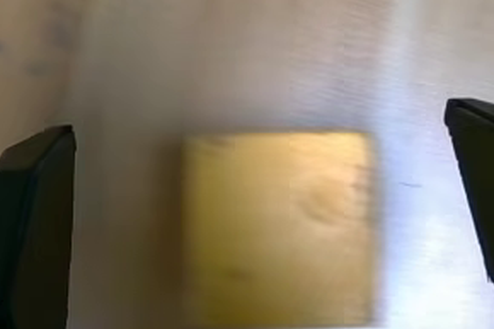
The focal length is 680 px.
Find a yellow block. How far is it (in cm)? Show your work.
Pixel: (280, 246)
Edges: (278, 135), (283, 326)
Apparent size = sqrt((283 - 278)^2 + (326 - 135)^2) = 191 px
True size: about 4.0 cm
Depth = focal length * true size / apparent size = 680 * 4.0 / 191 = 14.2 cm
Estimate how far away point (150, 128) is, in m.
0.183
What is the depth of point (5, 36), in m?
0.188
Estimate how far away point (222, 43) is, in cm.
18.4
